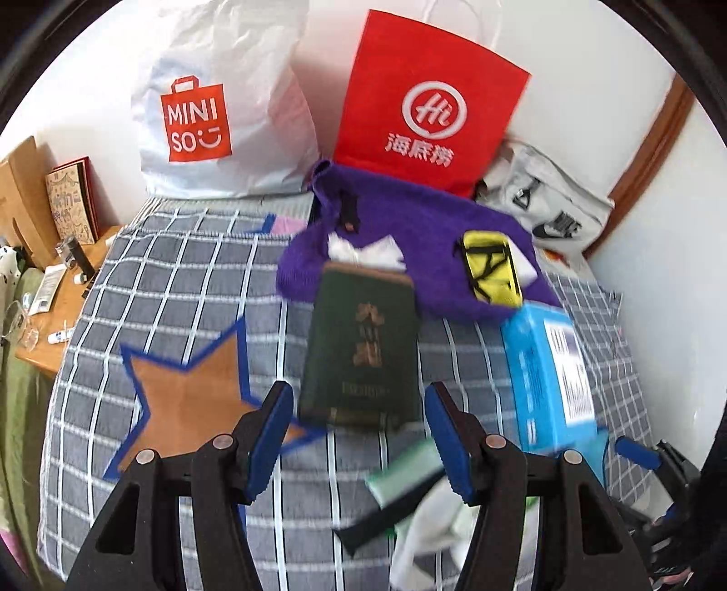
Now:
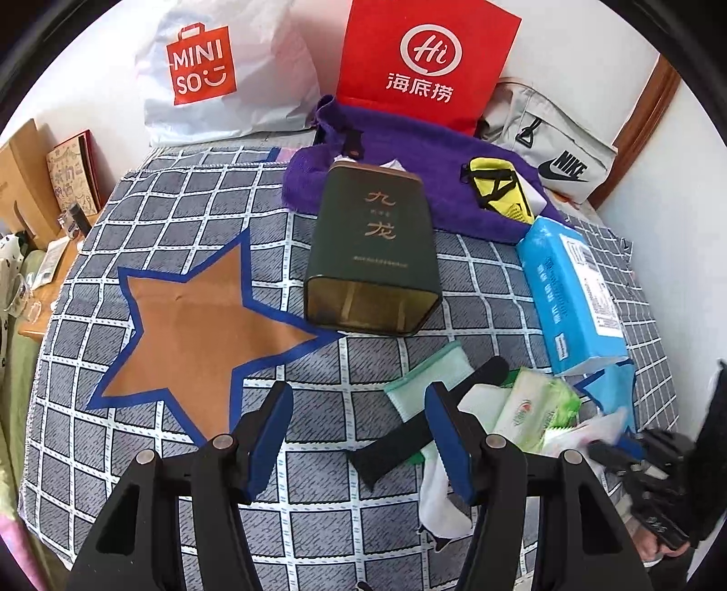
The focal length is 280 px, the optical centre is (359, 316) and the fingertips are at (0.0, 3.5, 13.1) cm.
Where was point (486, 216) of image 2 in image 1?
[474, 305]
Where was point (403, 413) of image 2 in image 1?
[380, 501]
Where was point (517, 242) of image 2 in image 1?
[502, 324]
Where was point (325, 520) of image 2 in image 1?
[314, 576]
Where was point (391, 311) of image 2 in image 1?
[374, 412]
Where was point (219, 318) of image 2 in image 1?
[219, 411]
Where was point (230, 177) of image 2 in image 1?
[225, 249]
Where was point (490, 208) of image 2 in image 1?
[479, 290]
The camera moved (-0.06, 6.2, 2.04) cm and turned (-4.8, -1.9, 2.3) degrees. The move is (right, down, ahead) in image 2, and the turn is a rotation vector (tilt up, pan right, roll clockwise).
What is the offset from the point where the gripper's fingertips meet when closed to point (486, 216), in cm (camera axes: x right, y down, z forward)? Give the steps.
Same point in image 1: (474, 305)
Lens distortion: too large to triangulate
Depth by eye: about 24.9 cm
Right of the camera: about 12.9 cm
Down from the camera: about -10.1 cm
Offset = (right, down, depth) - fingertips = (12.9, -10.1, 24.9) - (0.0, 3.5, 13.1) = (12.9, -13.6, 11.8) cm
If I closed now, would that point be between the fingertips? no
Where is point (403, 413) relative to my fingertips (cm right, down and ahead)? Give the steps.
Same point in image 1: (380, 501)
Lens distortion: too large to triangulate
Depth by eye: about 17.3 cm
Right of the camera: about 2.9 cm
Down from the camera: about 6.3 cm
Offset = (right, down, depth) - fingertips = (2.9, 6.3, 17.3) - (0.0, 3.5, 13.1) = (2.9, 2.8, 4.2) cm
If I closed now, would that point be between the fingertips? no
